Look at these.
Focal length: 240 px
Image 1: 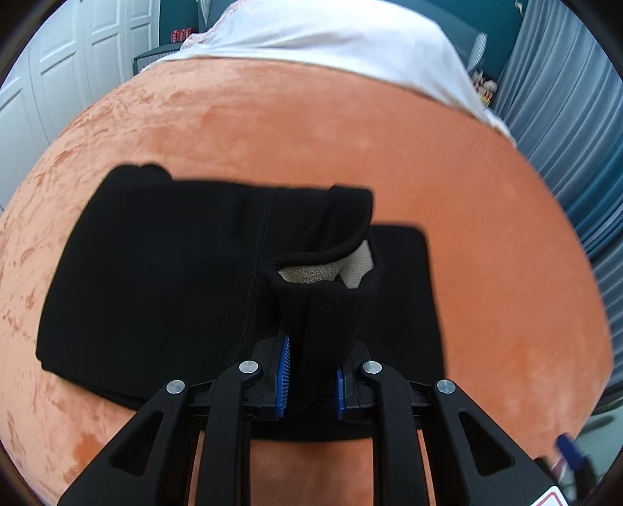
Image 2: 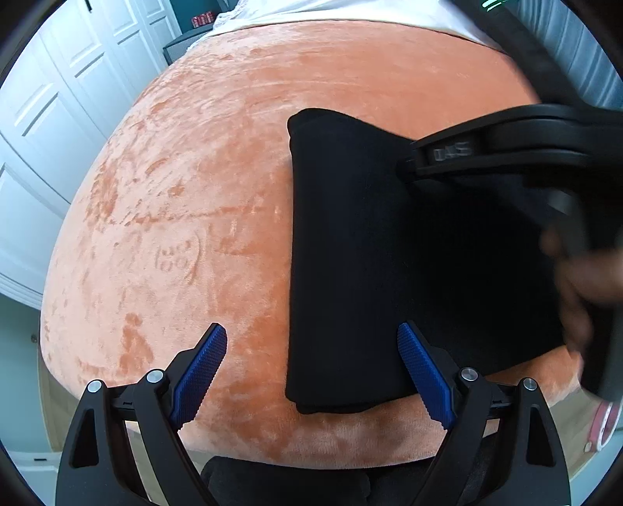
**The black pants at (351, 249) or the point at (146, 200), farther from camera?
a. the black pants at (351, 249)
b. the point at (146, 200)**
b

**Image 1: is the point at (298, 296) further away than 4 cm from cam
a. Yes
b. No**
a

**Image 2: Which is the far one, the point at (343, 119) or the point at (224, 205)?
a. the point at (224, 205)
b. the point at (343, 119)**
a

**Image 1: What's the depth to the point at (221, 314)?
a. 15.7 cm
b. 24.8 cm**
a

